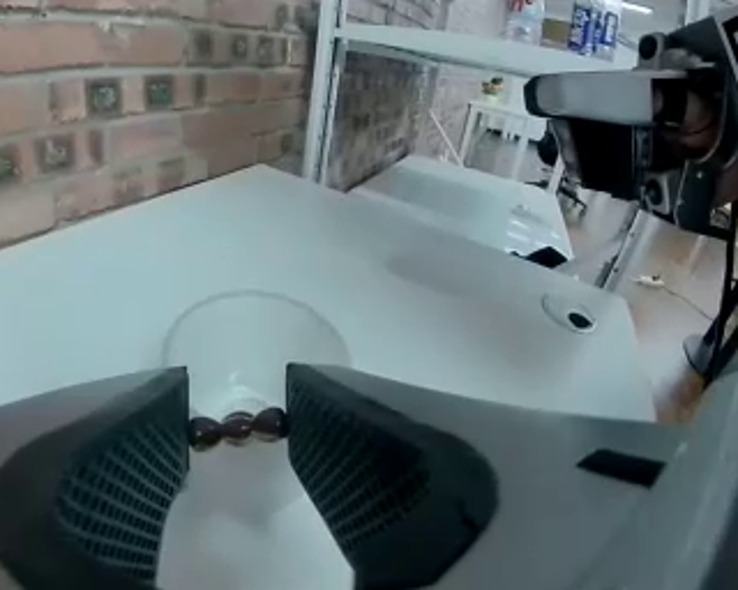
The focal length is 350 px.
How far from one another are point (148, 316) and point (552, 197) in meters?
1.43

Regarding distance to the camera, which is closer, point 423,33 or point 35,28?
point 35,28

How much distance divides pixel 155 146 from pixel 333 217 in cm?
26.2

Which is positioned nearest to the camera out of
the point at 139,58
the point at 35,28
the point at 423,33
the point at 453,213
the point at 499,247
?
the point at 35,28

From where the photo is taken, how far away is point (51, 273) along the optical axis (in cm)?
24.3

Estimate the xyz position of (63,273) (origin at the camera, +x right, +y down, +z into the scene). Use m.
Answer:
(-0.281, -0.002, 0.249)

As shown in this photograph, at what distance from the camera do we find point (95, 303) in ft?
0.79

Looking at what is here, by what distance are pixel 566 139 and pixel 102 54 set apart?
44.6 centimetres

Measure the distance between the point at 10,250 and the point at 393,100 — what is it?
3.825ft

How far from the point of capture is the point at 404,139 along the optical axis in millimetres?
1385

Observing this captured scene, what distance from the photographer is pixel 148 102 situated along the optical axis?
0.32 m

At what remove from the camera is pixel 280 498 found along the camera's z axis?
189 mm

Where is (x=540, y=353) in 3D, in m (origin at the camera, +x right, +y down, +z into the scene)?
(0.160, 0.059, 0.345)

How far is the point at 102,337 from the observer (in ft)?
0.73

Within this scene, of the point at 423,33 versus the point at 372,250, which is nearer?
the point at 372,250

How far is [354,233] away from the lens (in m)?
0.45

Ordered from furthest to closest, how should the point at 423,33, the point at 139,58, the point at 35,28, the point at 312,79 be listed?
the point at 312,79 > the point at 423,33 > the point at 139,58 > the point at 35,28

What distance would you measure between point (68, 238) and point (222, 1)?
0.39 metres

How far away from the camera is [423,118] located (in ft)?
4.84

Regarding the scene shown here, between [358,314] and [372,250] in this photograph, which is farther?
[372,250]

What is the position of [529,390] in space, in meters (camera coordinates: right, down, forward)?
(0.132, 0.081, 0.306)

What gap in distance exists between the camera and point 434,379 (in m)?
0.29

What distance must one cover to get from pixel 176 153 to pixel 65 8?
0.24 metres
